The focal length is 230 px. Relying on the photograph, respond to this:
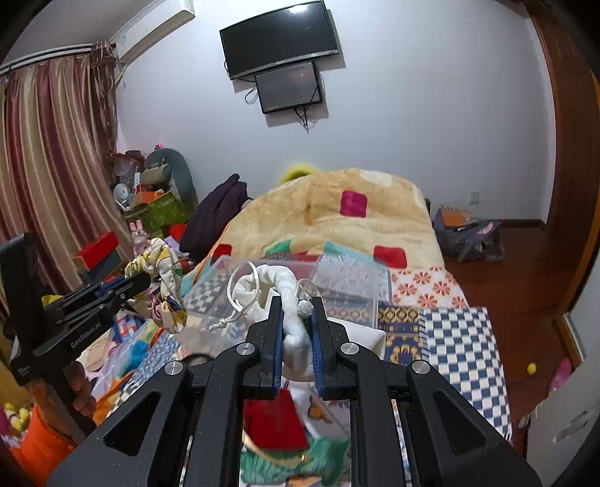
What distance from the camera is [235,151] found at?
1580mm

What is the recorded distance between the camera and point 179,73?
127.7cm

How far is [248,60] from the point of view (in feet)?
3.654

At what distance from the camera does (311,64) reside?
42.14 inches

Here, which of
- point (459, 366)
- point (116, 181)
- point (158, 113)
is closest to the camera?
point (459, 366)

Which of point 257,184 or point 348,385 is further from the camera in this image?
point 257,184

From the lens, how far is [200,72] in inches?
49.47

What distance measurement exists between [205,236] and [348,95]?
118.6 cm

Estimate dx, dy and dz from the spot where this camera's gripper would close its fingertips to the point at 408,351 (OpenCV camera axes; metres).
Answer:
(0.152, 0.100, 0.130)

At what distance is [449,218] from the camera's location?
1189 mm

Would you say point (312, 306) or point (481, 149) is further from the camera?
point (481, 149)

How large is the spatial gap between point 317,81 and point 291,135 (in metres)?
0.423

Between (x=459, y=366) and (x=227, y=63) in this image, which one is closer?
(x=459, y=366)

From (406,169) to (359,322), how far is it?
139.2 cm

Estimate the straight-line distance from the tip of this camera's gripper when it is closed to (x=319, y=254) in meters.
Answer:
0.415

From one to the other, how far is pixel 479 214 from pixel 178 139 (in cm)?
249.0

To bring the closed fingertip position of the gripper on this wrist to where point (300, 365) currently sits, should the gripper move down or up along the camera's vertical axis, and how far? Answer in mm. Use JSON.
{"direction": "down", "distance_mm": 18}

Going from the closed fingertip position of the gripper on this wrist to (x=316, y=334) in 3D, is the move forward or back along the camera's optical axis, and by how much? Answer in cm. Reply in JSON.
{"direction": "back", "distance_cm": 3.9}

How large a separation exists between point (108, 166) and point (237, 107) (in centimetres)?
135.8

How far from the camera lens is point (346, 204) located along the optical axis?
2.372ft

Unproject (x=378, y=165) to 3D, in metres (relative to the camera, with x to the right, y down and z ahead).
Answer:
(0.565, -0.554, 1.407)

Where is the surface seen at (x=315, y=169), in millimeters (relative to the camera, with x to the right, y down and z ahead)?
(149, -549, 1531)

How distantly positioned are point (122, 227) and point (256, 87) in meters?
1.493

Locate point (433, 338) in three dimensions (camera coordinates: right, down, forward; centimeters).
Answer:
(19.7, 12.6, 26.6)

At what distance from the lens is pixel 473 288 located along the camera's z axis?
0.968 metres

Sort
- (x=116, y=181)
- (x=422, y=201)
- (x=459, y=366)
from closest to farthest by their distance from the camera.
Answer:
1. (x=459, y=366)
2. (x=422, y=201)
3. (x=116, y=181)

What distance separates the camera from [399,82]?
1.052 metres
